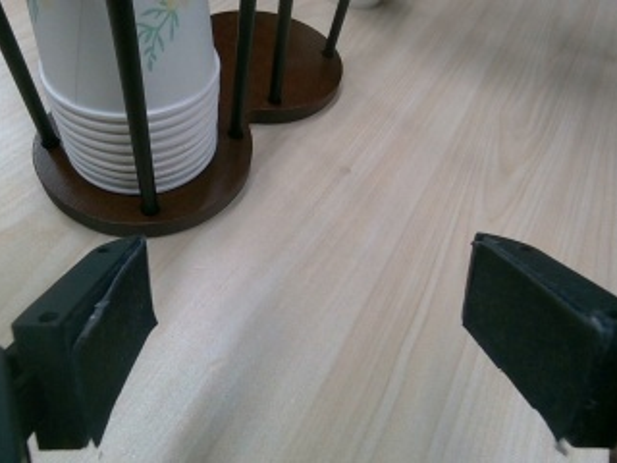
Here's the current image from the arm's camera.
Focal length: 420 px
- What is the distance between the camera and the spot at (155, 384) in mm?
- Approximately 149 millimeters.
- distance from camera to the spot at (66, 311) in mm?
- Estimated at 64 millimeters.
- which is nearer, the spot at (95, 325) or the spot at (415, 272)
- The spot at (95, 325) is closest.
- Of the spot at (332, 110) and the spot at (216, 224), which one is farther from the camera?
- The farther one is the spot at (332, 110).
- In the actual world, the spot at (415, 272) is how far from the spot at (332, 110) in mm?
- Looks like 116 millimeters.
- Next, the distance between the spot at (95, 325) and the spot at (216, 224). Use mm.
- Estimated: 129 millimeters.
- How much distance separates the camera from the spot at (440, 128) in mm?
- About 271 millimeters.
